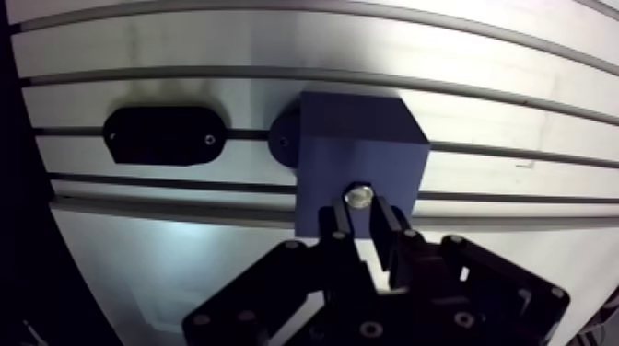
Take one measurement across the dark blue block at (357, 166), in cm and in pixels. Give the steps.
Actual span ≈ 7.3 cm
Edges: (299, 163), (423, 170)
Apparent span = sqrt((423 - 299)^2 + (170 - 163)^2) = 124 px
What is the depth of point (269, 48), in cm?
22.9
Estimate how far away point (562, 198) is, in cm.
30.0
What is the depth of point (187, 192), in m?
0.30
